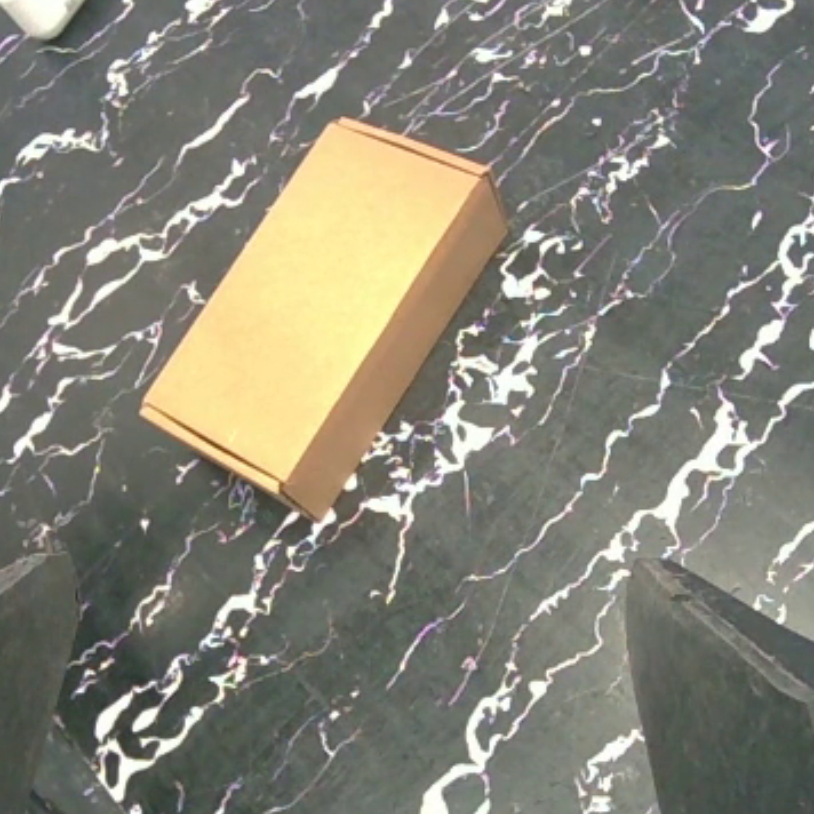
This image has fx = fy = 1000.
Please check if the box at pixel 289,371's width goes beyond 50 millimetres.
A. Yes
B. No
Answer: A
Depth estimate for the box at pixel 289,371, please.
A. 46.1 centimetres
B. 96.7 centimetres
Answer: A
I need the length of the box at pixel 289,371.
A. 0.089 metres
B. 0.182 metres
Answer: B
